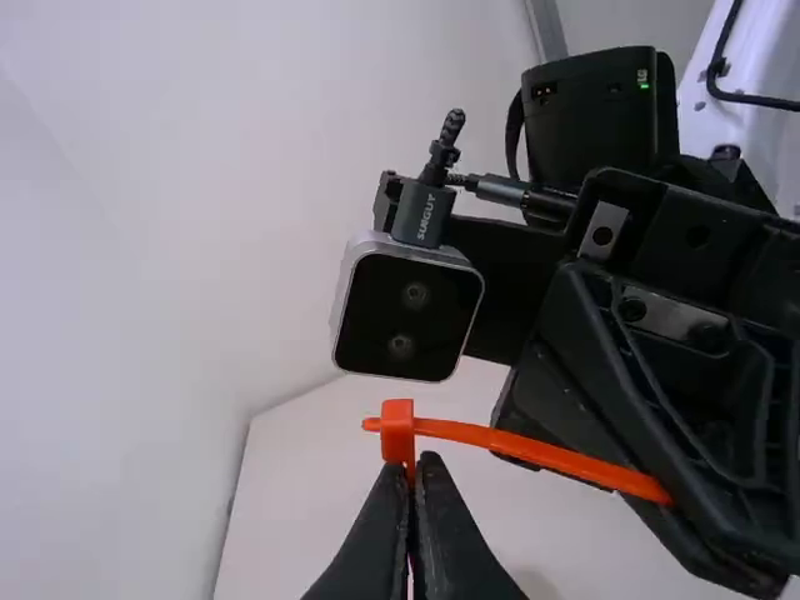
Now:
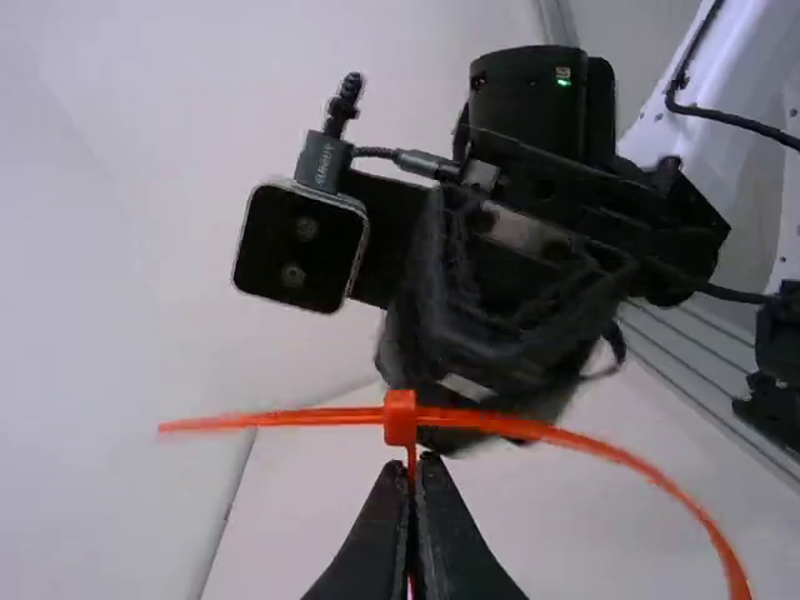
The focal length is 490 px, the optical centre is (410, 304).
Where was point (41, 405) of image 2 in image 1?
[39, 414]
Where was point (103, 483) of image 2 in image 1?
[108, 488]
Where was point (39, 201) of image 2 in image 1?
[11, 200]
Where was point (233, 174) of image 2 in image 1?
[213, 162]
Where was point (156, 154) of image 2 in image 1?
[131, 144]
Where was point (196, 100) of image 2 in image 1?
[171, 86]
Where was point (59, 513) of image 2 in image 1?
[69, 522]
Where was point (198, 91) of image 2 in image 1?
[172, 77]
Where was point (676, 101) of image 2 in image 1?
moved
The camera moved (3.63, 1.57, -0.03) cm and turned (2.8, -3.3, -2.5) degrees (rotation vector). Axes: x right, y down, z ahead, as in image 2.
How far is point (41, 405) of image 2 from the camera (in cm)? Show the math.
Same point in image 1: (39, 414)
Lens distortion: small
Corrected for the turn = (39, 414) rotated by (-2.8, 3.3, 2.5) degrees = (73, 419)
Parallax in x = 73 - 41 = 32 px
Pixels from centre = 73 - 410 = -337 px
Depth = (focal length × move right - pixels from centre × move ahead) / parallax = (490 × 3.63 - (-337) × (-0.03)) / 32 = (1778.7 - 10.11) / 32 = 1768.59 / 32 = 55.3 cm
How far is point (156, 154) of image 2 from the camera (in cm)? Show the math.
Same point in image 1: (131, 144)
Lens distortion: small
Corrected for the turn = (131, 144) rotated by (-2.8, 3.3, 2.5) degrees = (177, 164)
Parallax in x = 177 - 156 = 21 px
Pixels from centre = 177 - 410 = -233 px
Depth = (focal length × move right - pixels from centre × move ahead) / parallax = (490 × 3.63 - (-233) × (-0.03)) / 21 = (1778.7 - 6.99) / 21 = 1771.71 / 21 = 84.4 cm
